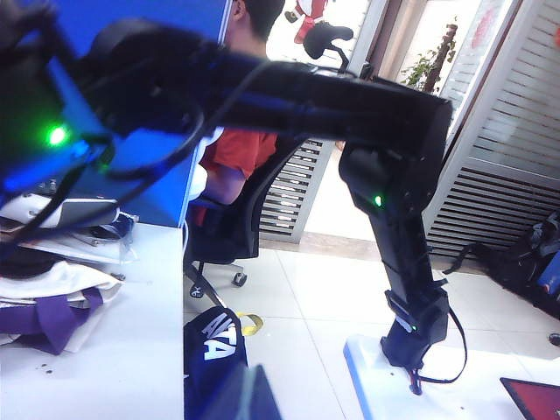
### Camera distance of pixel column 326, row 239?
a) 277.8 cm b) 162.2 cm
a) 277.8 cm

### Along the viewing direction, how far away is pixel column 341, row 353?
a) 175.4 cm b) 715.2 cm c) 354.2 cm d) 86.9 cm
a) 175.4 cm

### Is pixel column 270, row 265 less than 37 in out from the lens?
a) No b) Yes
a) No

